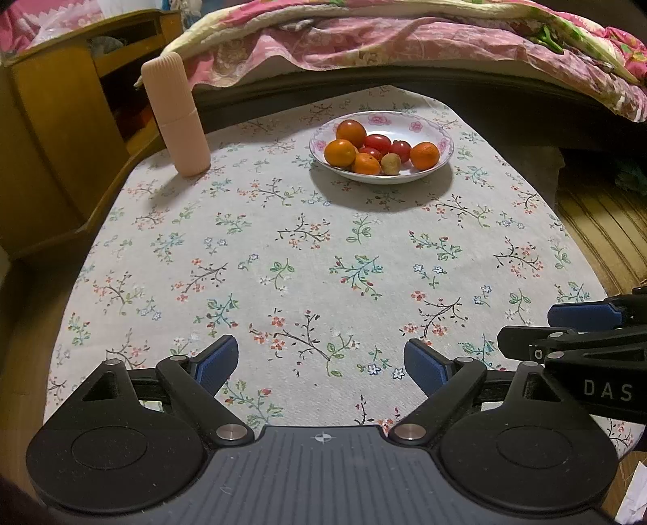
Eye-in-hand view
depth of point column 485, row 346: 0.209 meters
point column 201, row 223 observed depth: 0.333 meters
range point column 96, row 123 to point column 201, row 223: 0.684 meters
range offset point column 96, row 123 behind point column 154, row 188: 0.206 meters
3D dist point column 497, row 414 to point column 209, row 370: 0.101 meters
